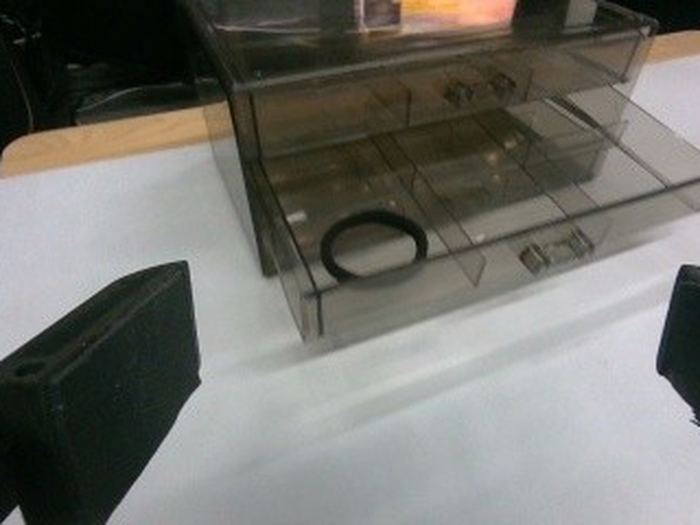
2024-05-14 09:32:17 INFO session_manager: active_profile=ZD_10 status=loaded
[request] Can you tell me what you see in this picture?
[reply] I see a tinted clear plastic drawer unit on a white-covered table, with its lower drawer open and a black ring inside it, and dark gripper fingers at the left and right edges.
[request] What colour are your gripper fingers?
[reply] My gripper fingers are black.
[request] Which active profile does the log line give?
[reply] ZD_10
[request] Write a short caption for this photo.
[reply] A smoky see-through drawer unit stands on a white surface with one drawer pulled open.
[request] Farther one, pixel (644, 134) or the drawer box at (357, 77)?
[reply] Pixel (644, 134).
